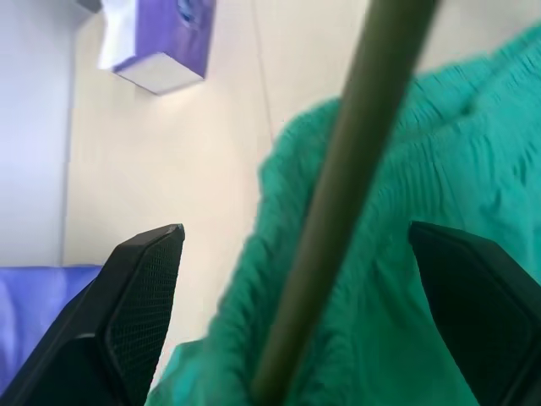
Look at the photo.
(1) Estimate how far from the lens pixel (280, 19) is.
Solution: roughly 0.315 m
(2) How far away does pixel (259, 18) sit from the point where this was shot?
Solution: roughly 0.334 m
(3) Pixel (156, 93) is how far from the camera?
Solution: roughly 0.418 m
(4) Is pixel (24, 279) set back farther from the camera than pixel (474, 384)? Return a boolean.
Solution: true
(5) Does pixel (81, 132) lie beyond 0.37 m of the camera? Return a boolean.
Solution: true
